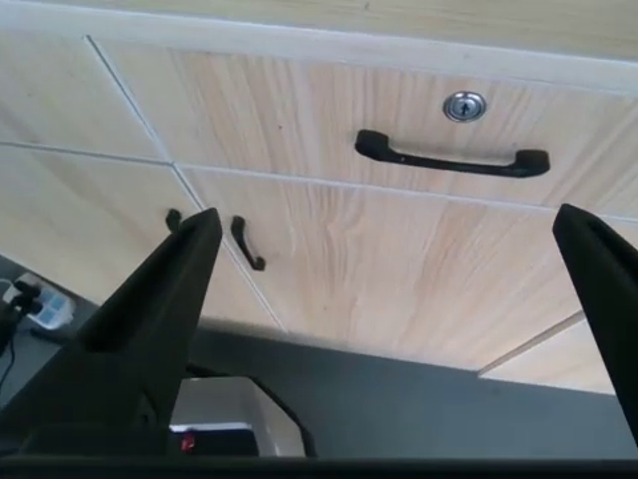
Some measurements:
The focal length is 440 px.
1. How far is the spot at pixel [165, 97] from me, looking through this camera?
The depth of the spot at pixel [165, 97] is 0.306 m.
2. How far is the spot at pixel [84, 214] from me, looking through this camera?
The depth of the spot at pixel [84, 214] is 0.545 m.
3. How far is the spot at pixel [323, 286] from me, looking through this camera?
The depth of the spot at pixel [323, 286] is 0.673 m.
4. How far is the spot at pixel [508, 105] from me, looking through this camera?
The depth of the spot at pixel [508, 105] is 0.264 m.
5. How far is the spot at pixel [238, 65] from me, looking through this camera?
The depth of the spot at pixel [238, 65] is 0.269 m.
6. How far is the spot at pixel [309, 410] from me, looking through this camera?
The depth of the spot at pixel [309, 410] is 1.047 m.
